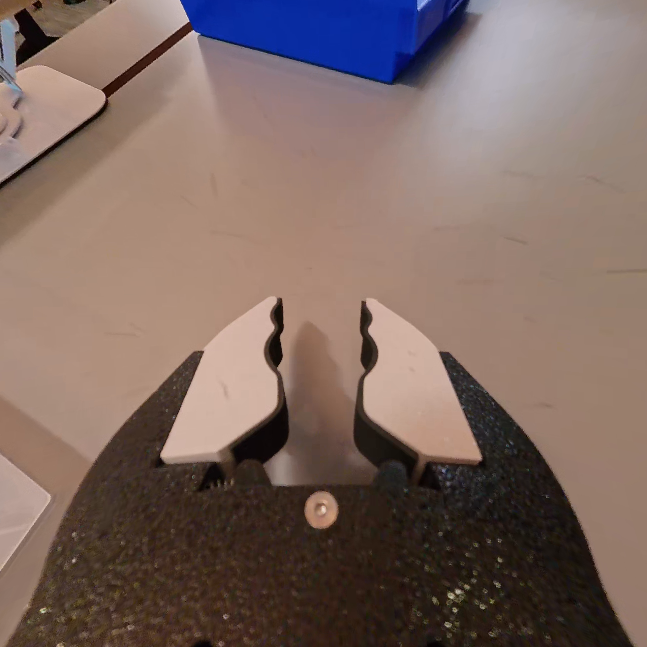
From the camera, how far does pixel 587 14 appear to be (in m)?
0.26

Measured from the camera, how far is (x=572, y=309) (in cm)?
15.7

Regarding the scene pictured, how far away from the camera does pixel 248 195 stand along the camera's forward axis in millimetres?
219

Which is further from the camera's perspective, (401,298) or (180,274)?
(180,274)

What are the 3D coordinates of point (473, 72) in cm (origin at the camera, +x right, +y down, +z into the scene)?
(13.8, -23.0, 24.9)

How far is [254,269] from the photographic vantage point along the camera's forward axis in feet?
0.63

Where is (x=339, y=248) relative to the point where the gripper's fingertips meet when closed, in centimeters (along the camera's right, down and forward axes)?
(1.2, -4.2, 4.8)

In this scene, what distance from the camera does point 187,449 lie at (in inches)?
2.47

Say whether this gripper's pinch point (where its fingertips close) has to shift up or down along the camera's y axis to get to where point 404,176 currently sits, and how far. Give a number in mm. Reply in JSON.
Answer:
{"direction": "up", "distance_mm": 103}

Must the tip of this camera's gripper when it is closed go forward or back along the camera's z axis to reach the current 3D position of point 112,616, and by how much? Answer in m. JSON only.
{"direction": "back", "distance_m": 0.105}

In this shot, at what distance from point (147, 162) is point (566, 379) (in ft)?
1.16

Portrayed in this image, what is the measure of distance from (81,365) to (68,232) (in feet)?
0.41

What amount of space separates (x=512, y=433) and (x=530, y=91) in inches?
12.09

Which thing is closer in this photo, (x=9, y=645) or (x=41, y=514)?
(x=9, y=645)

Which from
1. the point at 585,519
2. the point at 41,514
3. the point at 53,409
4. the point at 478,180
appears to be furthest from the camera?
the point at 478,180

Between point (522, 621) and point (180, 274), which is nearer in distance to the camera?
point (522, 621)

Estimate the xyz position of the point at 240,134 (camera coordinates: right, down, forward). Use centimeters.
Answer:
(-7.6, -17.3, 24.9)

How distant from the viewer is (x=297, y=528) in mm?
47

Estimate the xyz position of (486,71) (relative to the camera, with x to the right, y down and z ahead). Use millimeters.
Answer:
(148, -230, 247)

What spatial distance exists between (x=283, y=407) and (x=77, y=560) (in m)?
0.04

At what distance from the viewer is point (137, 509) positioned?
0.05 metres

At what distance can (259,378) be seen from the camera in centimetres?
8.1

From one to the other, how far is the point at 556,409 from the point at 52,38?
7.448 feet

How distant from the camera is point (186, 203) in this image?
0.22 metres

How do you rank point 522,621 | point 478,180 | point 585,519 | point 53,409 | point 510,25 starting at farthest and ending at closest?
point 510,25, point 478,180, point 53,409, point 585,519, point 522,621

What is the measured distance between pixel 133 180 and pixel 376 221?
8.56 inches

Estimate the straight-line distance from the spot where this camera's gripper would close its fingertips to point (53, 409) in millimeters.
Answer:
177
